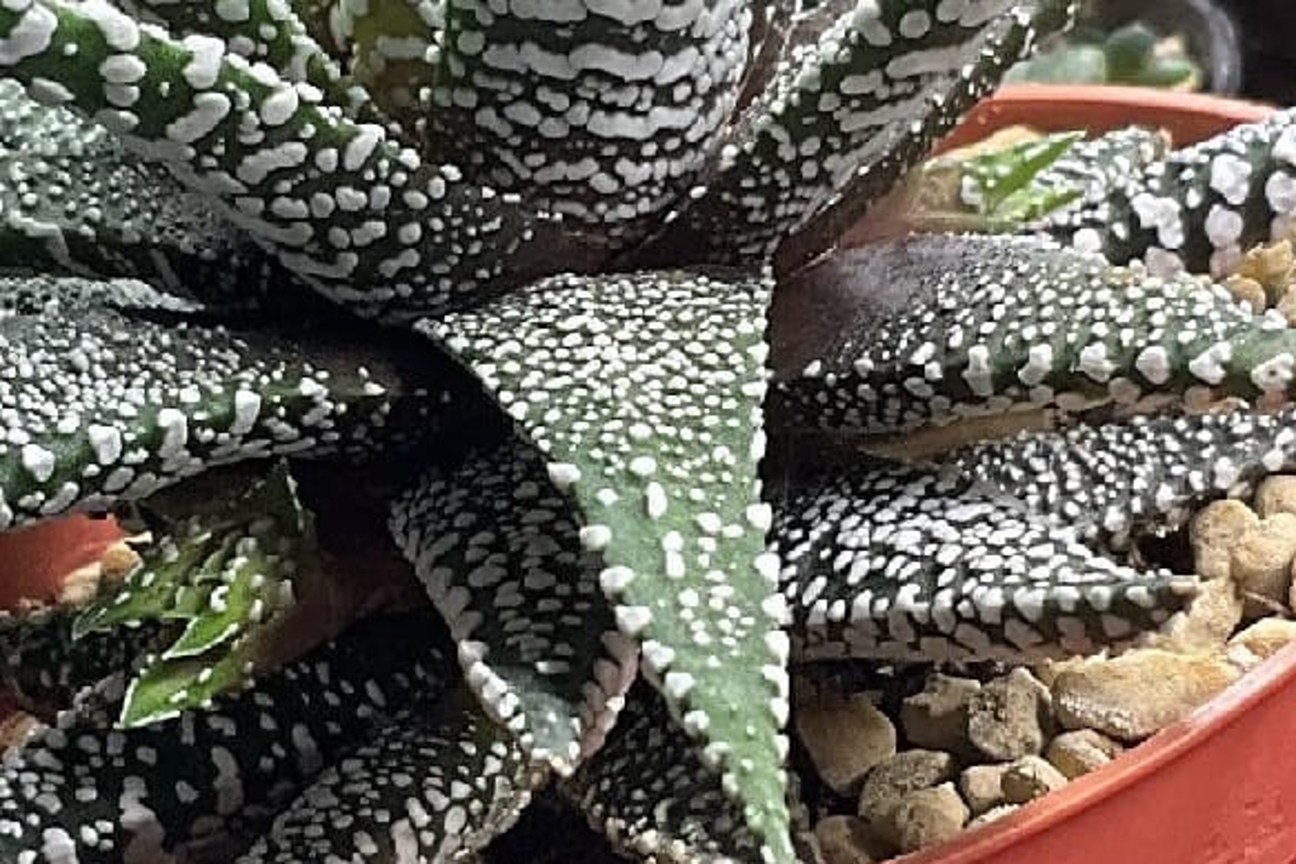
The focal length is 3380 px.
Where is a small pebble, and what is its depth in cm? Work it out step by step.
Pixel: (1137, 691)
Endpoints: (1054, 705), (1234, 674)
Size in pixels = sqrt((1234 - 1054)^2 + (705 - 674)^2) = 183 px
Real size ≈ 1.1 cm
Depth = focal length * real size / size in pixels = 3380 * 1.1 / 183 = 20.3 cm
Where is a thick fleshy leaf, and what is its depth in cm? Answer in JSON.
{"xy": [103, 78], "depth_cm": 18.4}
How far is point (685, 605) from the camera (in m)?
0.175
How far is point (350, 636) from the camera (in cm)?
20.7
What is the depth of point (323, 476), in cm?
20.7
